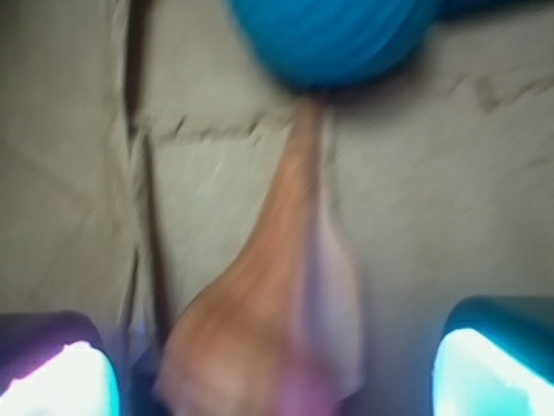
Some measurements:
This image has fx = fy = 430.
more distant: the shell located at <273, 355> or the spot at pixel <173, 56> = spot at pixel <173, 56>
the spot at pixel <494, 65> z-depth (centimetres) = 9.1
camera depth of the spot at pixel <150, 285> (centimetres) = 9.1
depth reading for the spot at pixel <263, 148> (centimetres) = 9.3
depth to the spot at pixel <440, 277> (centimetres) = 8.9
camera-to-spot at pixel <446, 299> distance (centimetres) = 8.9
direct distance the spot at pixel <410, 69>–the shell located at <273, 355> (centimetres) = 6.6
